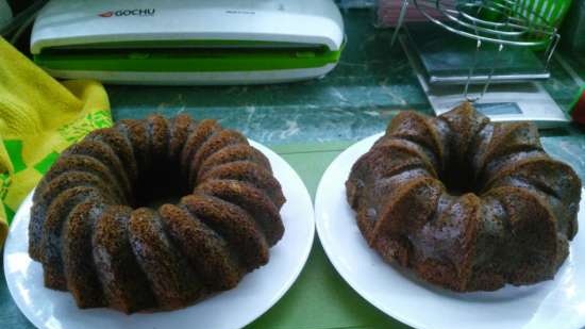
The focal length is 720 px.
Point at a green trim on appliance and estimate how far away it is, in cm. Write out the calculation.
Location: (185, 60)
Edges: (34, 60), (338, 58)
Size in pixels = sqrt((338 - 34)^2 + (60 - 58)^2) = 304 px
True size ≈ 36.4 cm
Depth = focal length * true size / size in pixels = 720 * 36.4 / 304 = 86.2 cm
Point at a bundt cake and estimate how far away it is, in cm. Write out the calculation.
Location: (161, 236)
Edges: (29, 239), (280, 190)
Size in pixels = sqrt((280 - 29)^2 + (239 - 190)^2) = 256 px
True size ≈ 22.6 cm
Depth = focal length * true size / size in pixels = 720 * 22.6 / 256 = 63.6 cm
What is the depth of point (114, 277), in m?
0.61
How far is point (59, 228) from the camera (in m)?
0.63
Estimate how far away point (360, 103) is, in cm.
89.7
